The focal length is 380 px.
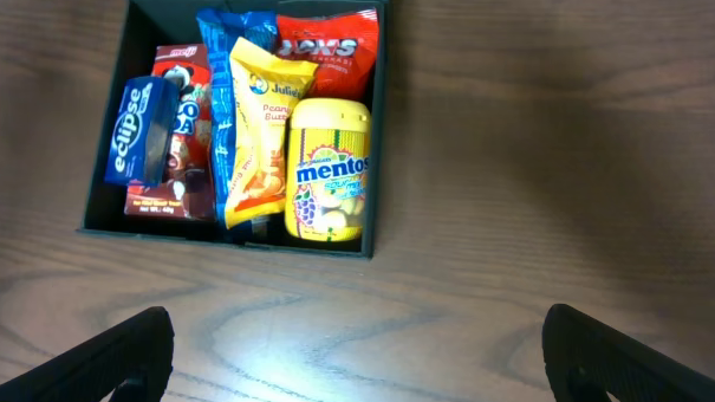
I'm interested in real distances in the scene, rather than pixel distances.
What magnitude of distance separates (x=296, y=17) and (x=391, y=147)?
0.128 metres

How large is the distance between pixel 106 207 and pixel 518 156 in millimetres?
319

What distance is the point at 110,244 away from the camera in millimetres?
332

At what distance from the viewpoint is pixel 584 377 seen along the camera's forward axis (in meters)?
0.078

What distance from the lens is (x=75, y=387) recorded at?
0.217 ft

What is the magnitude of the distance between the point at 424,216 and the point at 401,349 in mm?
106

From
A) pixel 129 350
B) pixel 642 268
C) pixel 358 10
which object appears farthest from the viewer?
pixel 642 268

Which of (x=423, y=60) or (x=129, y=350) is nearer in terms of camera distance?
(x=129, y=350)

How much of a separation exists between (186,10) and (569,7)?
1.067 ft

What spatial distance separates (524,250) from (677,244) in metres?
0.117

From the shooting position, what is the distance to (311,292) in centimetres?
31.3

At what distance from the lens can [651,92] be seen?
320 millimetres

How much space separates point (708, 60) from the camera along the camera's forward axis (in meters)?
0.321

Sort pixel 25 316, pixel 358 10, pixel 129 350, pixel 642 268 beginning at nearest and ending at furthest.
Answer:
pixel 129 350 < pixel 358 10 < pixel 642 268 < pixel 25 316

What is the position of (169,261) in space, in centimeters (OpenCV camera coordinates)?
(-16.1, 5.2, 32.6)

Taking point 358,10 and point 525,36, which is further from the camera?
point 525,36

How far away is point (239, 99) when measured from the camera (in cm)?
24.6

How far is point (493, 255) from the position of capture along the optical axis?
307mm

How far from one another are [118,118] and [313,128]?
148mm

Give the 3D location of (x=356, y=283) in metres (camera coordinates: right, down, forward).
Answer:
(-0.001, 0.066, 0.312)

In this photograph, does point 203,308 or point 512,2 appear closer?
point 203,308

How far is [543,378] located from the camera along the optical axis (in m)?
0.290

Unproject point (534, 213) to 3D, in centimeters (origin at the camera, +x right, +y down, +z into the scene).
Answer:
(14.3, 1.0, 31.1)
